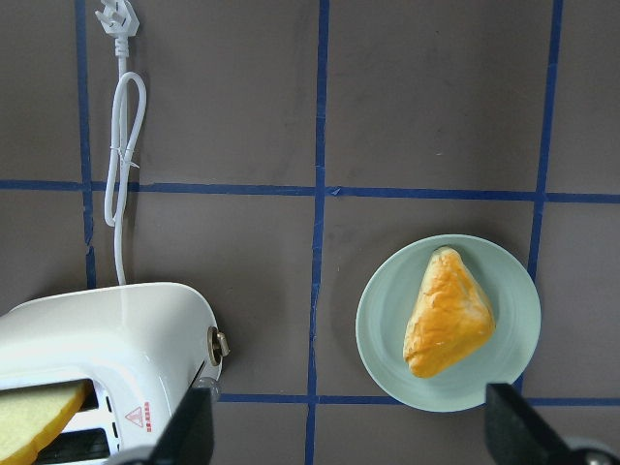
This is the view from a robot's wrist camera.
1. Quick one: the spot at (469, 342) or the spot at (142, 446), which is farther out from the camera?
the spot at (469, 342)
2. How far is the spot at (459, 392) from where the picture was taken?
0.504 m
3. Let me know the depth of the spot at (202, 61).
0.456 m
